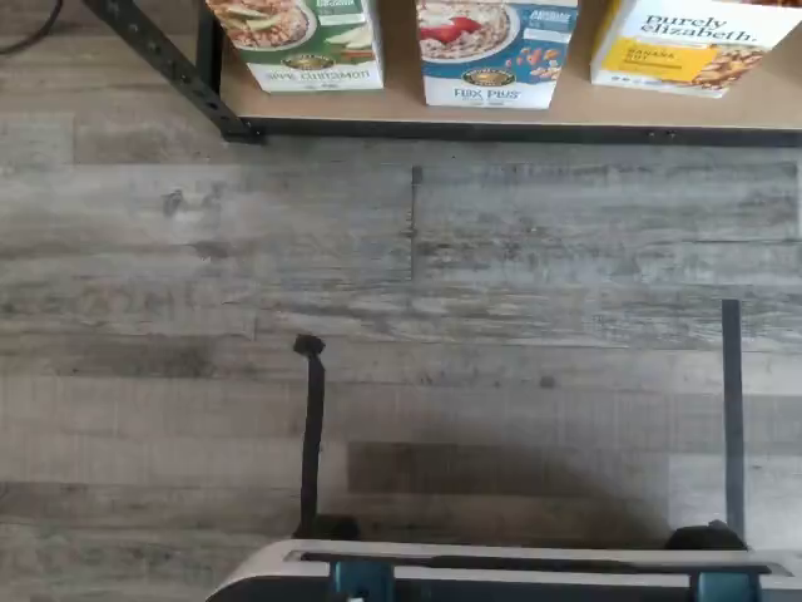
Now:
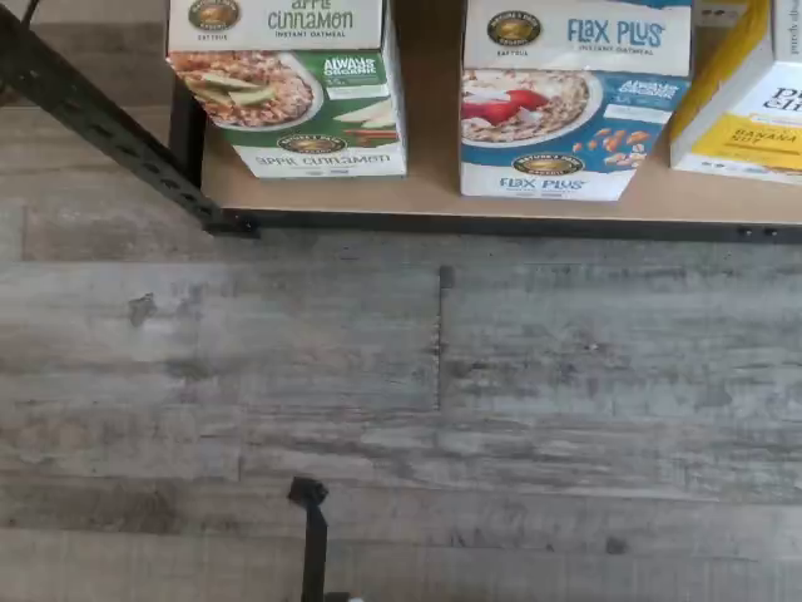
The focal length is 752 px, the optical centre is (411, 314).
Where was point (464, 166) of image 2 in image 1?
[426, 79]
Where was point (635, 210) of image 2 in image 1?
[561, 116]
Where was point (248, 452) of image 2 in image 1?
[261, 314]
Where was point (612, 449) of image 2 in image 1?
[546, 309]
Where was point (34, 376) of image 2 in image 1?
[88, 257]
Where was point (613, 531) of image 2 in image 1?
[546, 371]
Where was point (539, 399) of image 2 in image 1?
[490, 271]
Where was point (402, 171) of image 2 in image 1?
[380, 85]
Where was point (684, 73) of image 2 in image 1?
[574, 5]
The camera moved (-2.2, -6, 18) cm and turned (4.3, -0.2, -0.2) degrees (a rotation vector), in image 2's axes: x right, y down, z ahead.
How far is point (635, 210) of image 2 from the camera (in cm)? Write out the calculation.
In image 1: (561, 116)
Lens distortion: small
With the camera's turn undone = (561, 116) rotated by (-4.3, 0.2, 0.2) degrees = (562, 176)
Disparity in x = 562 − 635 = -73 px
Pixels from centre = 562 − 411 = 151 px
Depth = (focal length × move right − pixels from centre × move ahead) ÷ disparity = (752 × (-2.2) − 151 × 18) ÷ (-73) = (-1654.4 − 2718) ÷ (-73) = -4372.4 ÷ (-73) = 59.9 cm
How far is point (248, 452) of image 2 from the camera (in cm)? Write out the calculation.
In image 1: (261, 314)
Lens distortion: small
With the camera's turn undone = (261, 314) rotated by (-4.3, 0.2, 0.2) degrees = (263, 370)
Disparity in y = 370 − 452 = -82 px
Pixels from centre = 370 − 314 = 56 px
Depth = (focal length × move down − pixels from centre × move ahead) ÷ disparity = (752 × (-6) − 56 × 18) ÷ (-82) = (-4512 − 1008) ÷ (-82) = -5520 ÷ (-82) = 67.3 cm
